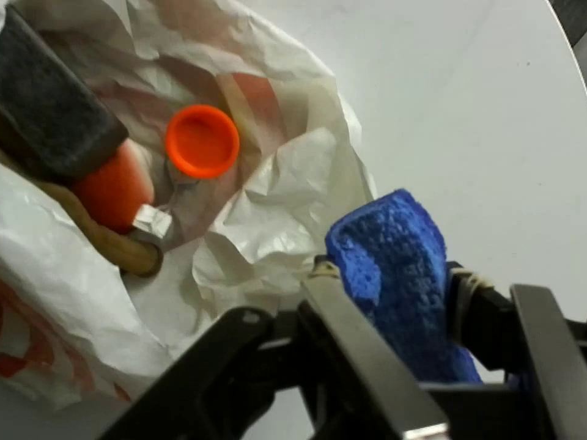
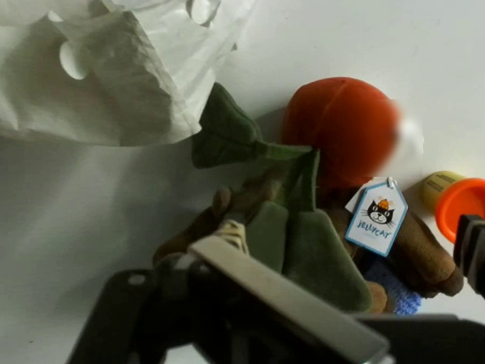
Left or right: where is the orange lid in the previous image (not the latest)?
left
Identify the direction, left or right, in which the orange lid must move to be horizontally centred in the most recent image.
left
